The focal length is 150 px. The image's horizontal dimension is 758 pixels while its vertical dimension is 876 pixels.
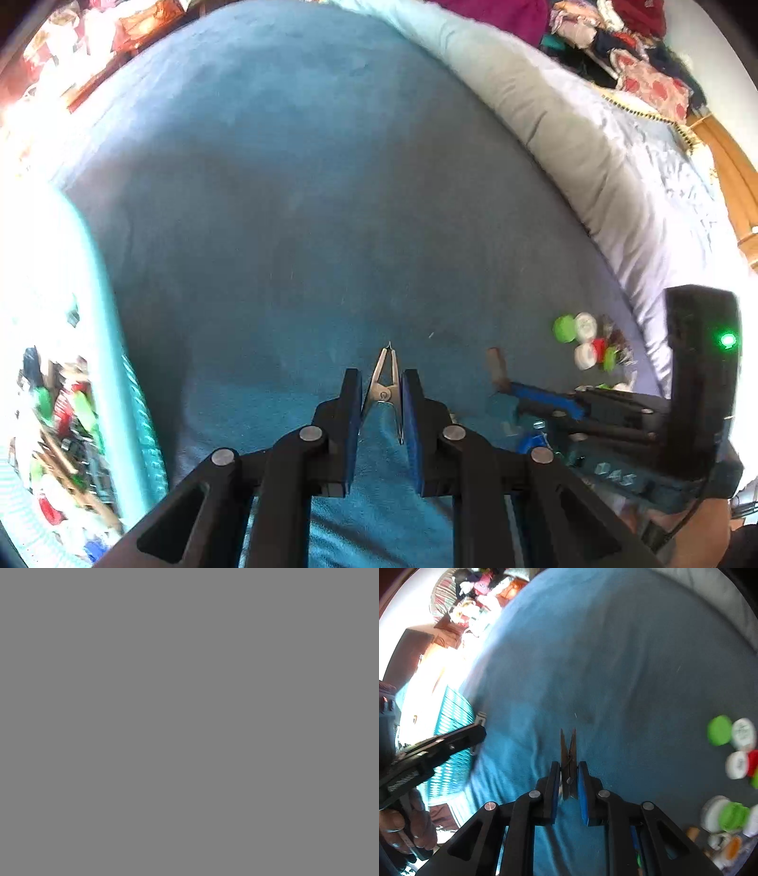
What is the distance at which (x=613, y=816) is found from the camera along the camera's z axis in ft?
0.190

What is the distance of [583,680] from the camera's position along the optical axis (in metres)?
0.154

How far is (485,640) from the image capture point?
16.37 inches

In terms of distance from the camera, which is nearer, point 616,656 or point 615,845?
point 615,845

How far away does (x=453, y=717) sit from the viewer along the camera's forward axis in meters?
0.179

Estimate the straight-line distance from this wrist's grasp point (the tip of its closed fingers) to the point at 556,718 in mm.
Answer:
57

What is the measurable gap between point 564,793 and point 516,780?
0.261 ft

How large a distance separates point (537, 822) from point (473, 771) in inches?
8.39

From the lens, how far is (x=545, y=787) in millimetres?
87

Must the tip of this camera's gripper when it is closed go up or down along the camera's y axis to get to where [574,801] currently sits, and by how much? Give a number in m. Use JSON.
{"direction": "down", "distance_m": 0.034}

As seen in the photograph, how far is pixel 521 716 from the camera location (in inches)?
7.28

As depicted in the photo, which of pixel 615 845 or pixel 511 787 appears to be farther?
pixel 511 787

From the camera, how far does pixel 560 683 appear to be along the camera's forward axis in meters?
0.168

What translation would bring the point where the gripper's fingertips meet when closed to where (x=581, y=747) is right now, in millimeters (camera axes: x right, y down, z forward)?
(11, -19, 8)

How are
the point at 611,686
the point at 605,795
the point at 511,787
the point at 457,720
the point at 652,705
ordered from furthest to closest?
the point at 457,720
the point at 511,787
the point at 611,686
the point at 652,705
the point at 605,795

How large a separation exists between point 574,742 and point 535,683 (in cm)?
11.0

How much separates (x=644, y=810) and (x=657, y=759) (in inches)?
2.16

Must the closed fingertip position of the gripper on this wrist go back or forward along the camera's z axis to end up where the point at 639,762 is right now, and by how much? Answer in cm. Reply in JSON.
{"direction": "back", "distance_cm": 2.1}

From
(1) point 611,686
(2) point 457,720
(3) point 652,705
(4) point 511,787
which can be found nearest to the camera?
(3) point 652,705

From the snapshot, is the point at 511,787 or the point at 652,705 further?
the point at 511,787

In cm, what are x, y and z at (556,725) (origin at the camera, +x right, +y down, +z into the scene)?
(-1.2, -0.3, 15.6)

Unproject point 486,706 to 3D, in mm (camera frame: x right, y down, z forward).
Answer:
(-150, -42, 239)

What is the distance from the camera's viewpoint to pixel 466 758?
0.201m

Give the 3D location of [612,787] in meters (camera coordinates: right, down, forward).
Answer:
(0.038, 0.051, 0.114)

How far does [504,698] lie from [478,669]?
22.6 cm

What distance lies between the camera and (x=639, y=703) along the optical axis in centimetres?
11.9

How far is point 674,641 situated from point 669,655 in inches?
0.99
